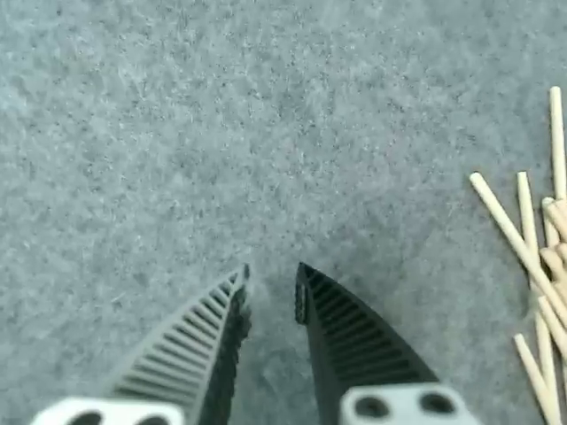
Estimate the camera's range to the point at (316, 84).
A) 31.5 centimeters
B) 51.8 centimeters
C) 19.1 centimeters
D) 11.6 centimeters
C
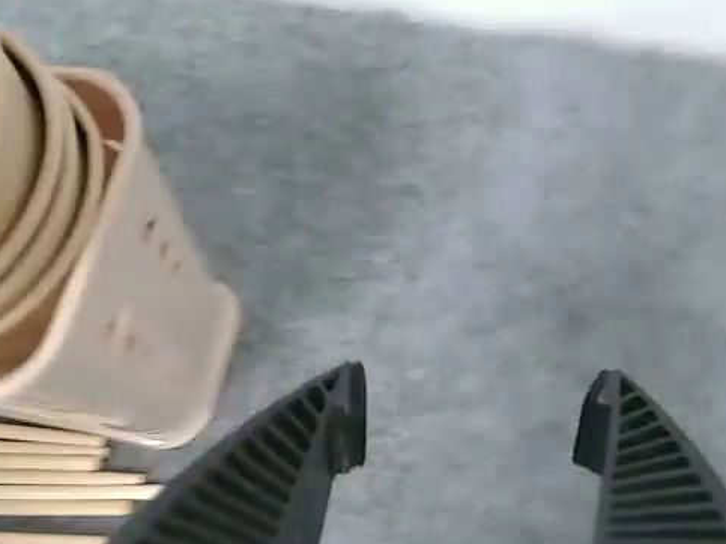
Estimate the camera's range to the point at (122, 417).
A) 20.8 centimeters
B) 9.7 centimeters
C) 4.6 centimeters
A
